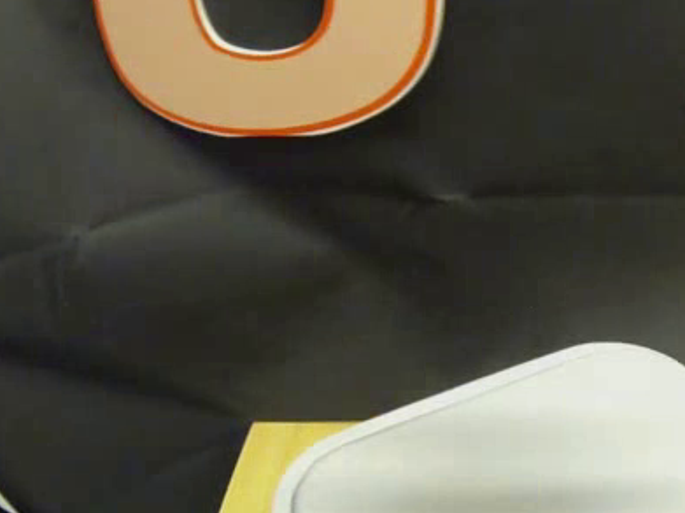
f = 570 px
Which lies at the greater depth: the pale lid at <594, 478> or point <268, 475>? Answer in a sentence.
Given the pale lid at <594, 478> and point <268, 475>, the farther one from the lens is point <268, 475>.
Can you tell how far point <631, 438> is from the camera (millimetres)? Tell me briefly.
The range from the camera to point <631, 438> is 214mm.
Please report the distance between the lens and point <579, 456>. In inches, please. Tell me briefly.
From the viewpoint of this photo, point <579, 456> is 8.4in away.
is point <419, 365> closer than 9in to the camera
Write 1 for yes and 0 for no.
0
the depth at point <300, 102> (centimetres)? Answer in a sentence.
From where the picture was taken, point <300, 102> is about 39.2cm away.
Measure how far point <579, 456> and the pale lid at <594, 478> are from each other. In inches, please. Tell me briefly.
From point <579, 456> to the pale lid at <594, 478> it is 0.6in.
